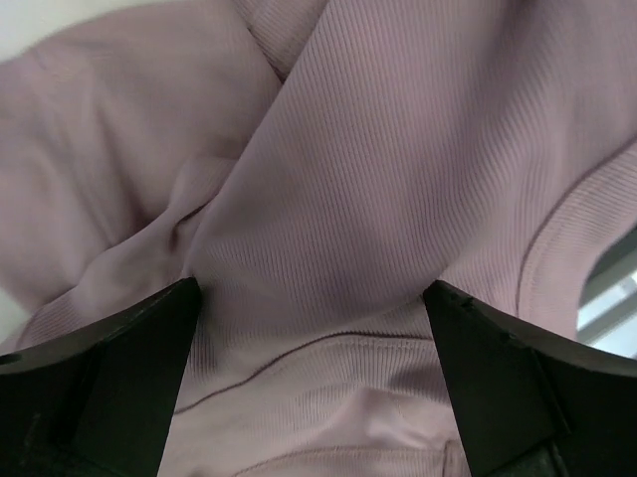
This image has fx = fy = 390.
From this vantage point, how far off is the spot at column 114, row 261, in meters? 0.153
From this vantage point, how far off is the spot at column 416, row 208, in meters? 0.130
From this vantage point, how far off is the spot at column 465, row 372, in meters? 0.116
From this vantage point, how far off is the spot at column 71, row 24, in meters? 0.146
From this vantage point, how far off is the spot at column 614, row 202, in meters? 0.135
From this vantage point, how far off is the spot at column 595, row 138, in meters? 0.130
